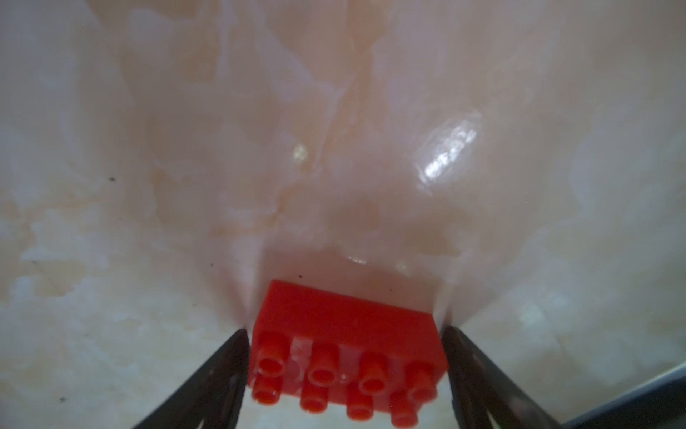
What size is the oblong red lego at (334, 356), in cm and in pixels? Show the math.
Physical size ≈ 6.1 cm
Edge pixels: (252, 338), (440, 380)
Size in pixels = √((440 − 252)² + (380 − 338)²) = 193 px
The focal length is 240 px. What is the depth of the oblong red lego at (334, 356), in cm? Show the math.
Depth = focal length × physical size ÷ size in pixels = 240 × 6.1 ÷ 193 = 7.6 cm
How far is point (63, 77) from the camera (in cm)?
6.1
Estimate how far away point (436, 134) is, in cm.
6.5
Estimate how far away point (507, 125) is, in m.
0.06
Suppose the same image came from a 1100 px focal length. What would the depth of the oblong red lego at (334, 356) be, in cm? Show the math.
Depth = focal length × physical size ÷ size in pixels = 1100 × 6.1 ÷ 193 = 34.8 cm
